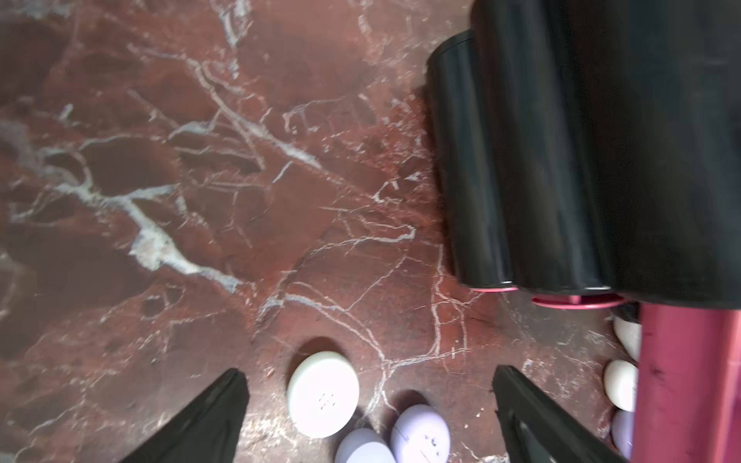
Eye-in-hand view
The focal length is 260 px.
- depth of the white earphone case: 18 centimeters
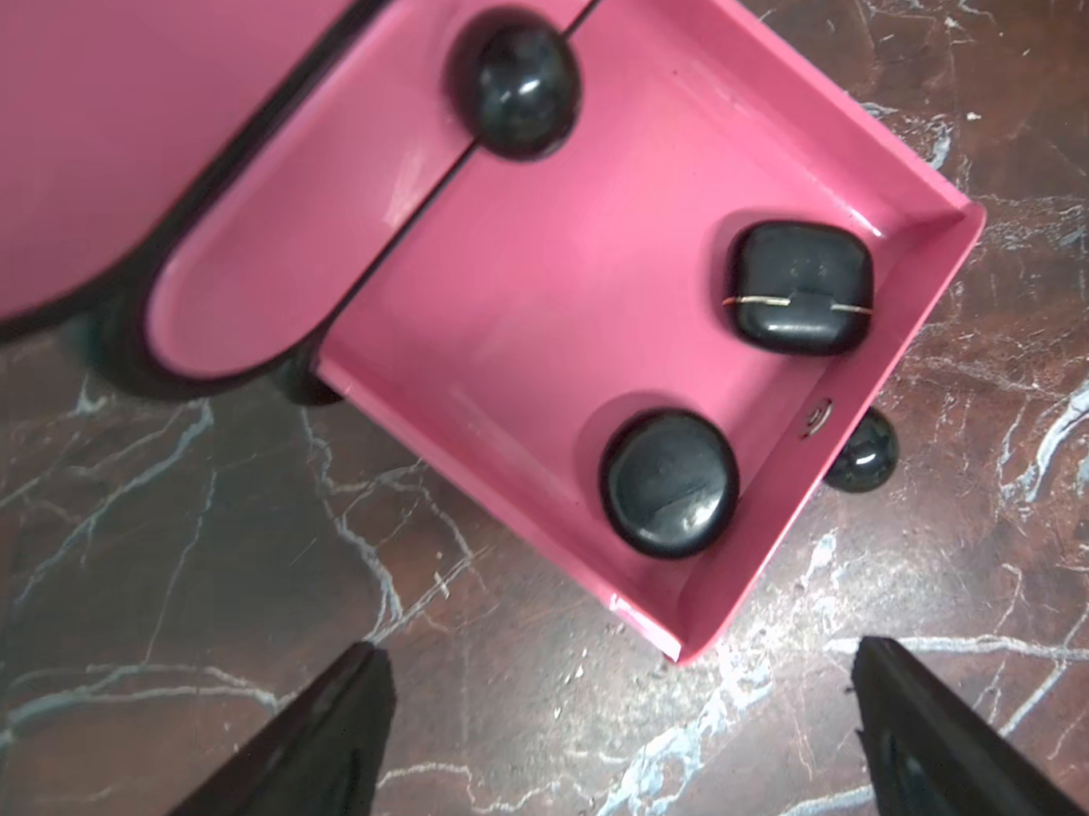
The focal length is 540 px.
- depth of the table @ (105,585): 20 centimeters
